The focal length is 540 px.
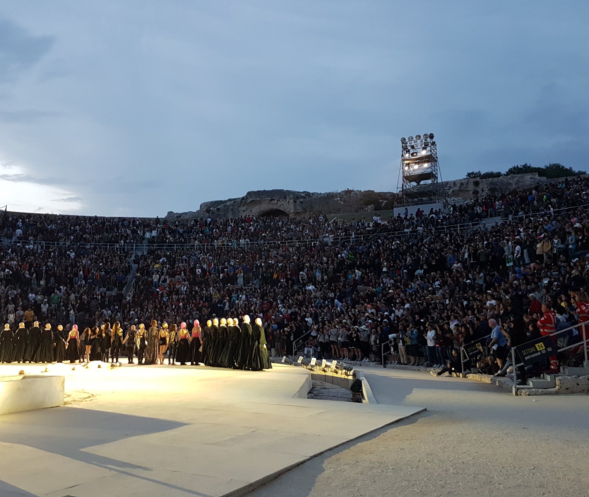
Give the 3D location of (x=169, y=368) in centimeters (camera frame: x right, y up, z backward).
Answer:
(-384, -371, -1671)

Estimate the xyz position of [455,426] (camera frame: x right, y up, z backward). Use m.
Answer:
(2.01, -2.23, -6.82)

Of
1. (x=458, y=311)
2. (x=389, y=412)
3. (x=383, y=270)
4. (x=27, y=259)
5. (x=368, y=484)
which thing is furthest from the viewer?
(x=27, y=259)

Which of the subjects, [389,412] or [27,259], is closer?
[389,412]

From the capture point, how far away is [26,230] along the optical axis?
34.1m

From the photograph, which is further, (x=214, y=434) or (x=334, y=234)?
(x=334, y=234)

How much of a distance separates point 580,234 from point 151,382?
13807 mm

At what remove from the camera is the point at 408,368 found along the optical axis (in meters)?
17.8

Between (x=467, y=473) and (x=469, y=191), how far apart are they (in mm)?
35140

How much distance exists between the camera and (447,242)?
78.6 ft

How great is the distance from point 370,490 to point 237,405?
4.31 m

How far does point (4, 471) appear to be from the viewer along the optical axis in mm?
4334

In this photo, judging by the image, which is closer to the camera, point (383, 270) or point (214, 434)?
point (214, 434)

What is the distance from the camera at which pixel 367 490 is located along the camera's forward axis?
419cm

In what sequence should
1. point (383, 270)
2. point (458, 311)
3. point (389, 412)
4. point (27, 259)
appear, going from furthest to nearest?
point (27, 259)
point (383, 270)
point (458, 311)
point (389, 412)

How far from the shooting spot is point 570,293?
1205cm

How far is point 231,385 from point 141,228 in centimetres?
2759

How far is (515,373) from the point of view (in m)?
10.8

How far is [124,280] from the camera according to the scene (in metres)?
31.8

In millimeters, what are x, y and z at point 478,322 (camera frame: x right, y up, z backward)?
(5216, -2091, -15517)

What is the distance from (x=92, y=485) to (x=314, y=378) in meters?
12.1

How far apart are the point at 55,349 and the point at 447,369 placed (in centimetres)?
1389

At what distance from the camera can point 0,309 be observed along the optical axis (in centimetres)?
2741
